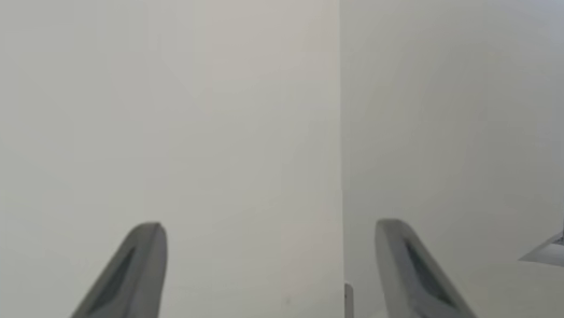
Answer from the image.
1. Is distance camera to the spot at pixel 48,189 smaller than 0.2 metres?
Nope
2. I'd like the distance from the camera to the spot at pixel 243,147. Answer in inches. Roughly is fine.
21
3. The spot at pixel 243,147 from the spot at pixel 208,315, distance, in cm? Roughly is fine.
17
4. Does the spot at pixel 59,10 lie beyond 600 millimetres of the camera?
Nope
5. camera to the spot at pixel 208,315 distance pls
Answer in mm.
520
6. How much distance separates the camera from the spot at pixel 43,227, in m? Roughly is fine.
0.40
